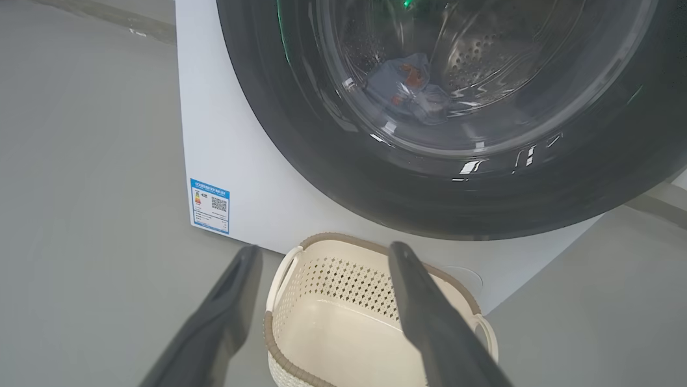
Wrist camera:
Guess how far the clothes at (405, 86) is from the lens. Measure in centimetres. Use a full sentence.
In this image, the depth of the clothes at (405, 86) is roughly 42.8 cm.

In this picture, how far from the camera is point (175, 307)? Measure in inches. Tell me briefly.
Point (175, 307) lies at roughly 17.9 in from the camera.

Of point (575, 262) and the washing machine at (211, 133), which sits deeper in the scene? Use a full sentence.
Between the washing machine at (211, 133) and point (575, 262), the one that lies farther from the camera is point (575, 262).

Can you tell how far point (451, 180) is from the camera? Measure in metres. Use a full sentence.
From where the picture was taken, point (451, 180) is about 0.368 m away.

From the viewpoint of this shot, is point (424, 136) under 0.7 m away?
Yep.

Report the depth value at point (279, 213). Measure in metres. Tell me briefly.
Along the camera's viewing axis, point (279, 213) is 0.492 m out.

